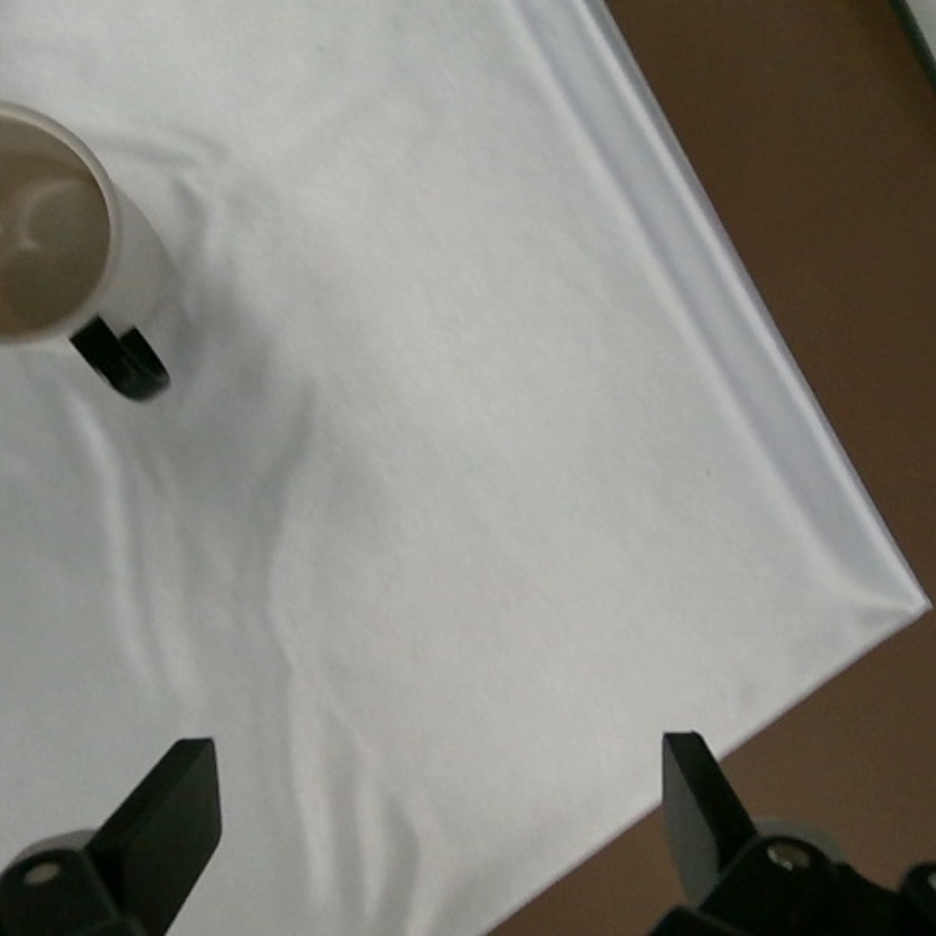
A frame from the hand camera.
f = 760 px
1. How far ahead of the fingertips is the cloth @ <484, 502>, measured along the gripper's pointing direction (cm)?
Approx. 25.9 cm.
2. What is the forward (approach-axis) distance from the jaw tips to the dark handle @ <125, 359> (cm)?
17.2 cm more.
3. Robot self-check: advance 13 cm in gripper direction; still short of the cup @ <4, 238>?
yes
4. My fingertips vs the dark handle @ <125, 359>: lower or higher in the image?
The fingertips are lower in the image.
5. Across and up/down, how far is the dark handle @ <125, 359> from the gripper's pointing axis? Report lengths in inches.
Move 5.7 in left and 3.5 in up.
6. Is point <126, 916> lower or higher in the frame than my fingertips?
Point <126, 916> is lower in the frame.
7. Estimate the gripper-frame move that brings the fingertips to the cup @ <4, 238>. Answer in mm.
Move the gripper 225 mm left, 149 mm up and 222 mm forward.
